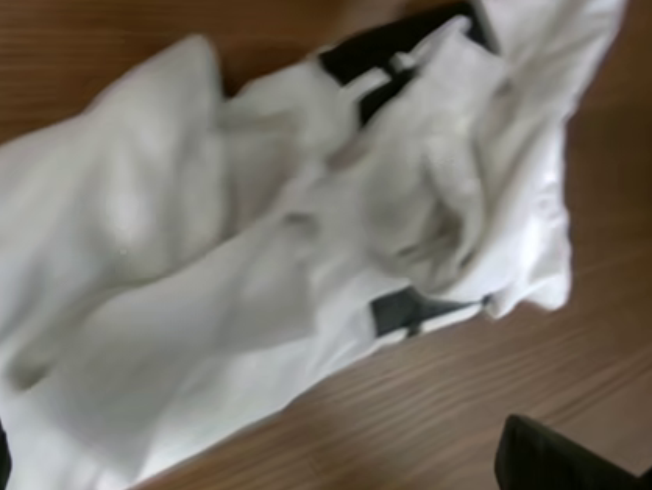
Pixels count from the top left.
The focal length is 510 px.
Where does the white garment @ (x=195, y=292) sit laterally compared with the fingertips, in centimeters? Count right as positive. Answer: -2.5
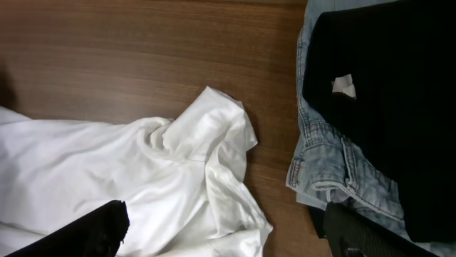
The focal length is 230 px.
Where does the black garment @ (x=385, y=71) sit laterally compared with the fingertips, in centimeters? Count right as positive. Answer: 14.9
